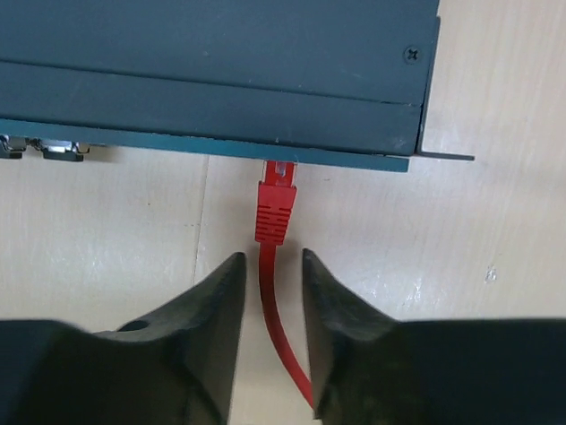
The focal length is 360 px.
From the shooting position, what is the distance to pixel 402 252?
161 millimetres

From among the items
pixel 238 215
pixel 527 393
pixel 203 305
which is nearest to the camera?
pixel 527 393

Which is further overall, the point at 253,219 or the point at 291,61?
the point at 253,219

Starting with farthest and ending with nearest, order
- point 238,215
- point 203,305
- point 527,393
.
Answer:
point 238,215, point 203,305, point 527,393

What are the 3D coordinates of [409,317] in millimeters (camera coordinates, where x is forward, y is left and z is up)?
(167, -60, -50)

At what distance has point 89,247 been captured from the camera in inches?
6.02

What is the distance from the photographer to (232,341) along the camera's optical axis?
0.351 feet

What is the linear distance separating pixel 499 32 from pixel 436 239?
0.091 meters

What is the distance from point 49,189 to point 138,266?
0.159 feet

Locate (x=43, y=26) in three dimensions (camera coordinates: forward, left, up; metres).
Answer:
(0.105, 0.071, 0.055)

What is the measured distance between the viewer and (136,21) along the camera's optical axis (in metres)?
0.106

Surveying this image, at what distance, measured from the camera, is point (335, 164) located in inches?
4.50

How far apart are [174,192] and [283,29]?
0.261 feet

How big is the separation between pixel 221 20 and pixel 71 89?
5.0 cm

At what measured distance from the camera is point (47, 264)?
0.502 ft

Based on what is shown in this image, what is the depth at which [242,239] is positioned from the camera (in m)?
0.156

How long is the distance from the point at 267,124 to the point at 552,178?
138 mm

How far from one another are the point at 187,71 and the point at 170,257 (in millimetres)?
82

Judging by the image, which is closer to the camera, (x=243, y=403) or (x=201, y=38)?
(x=201, y=38)

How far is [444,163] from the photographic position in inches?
6.11

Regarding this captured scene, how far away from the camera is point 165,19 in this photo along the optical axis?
0.348 feet

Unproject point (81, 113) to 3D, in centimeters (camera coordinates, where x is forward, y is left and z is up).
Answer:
(10.9, 6.2, 3.1)

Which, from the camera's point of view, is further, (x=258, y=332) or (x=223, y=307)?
(x=258, y=332)
